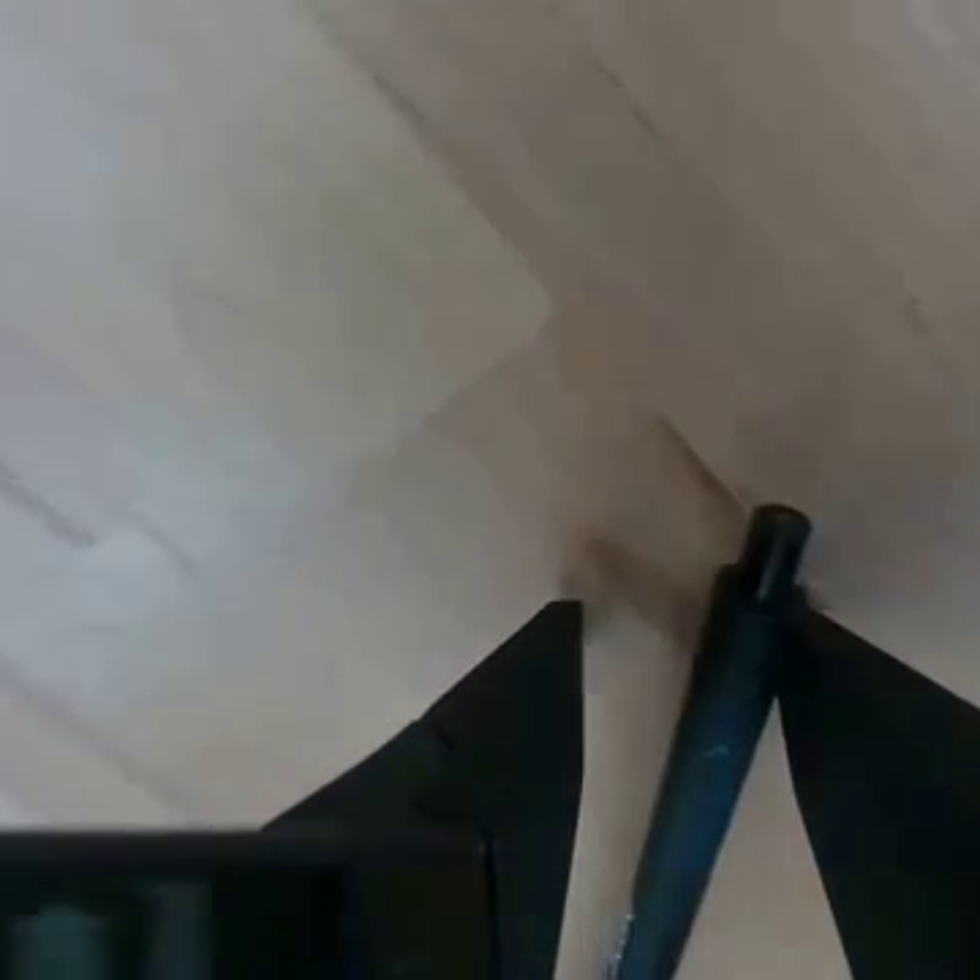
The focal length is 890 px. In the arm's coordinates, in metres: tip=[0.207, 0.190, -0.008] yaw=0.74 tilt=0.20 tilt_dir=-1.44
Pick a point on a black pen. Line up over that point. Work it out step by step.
Black pen: at (720, 714)
Spot straight below the gripper: (690, 618)
Error right in the picture: about 0.005 m
Error up in the picture: about -0.013 m
Picture right, in the arm's axes = (cos(yaw), sin(yaw)) = (cos(0.74), sin(0.74)) = (0.738, 0.674)
Picture up, in the arm's axes = (-sin(yaw), cos(yaw)) = (-0.674, 0.738)
Move = error right * picture right + error up * picture up = 0.005 * (0.738, 0.674) + (-0.013) * (-0.674, 0.738) = (0.012, -0.006) m
Goal = tip + move = (0.207, 0.190) + (0.012, -0.006) = (0.219, 0.184) m
Distance to move = sqrt(0.012^2 + (-0.006)^2) = 0.013 m
Already lined up (within 0.02 m)? 0.013 < 0.02, so yes
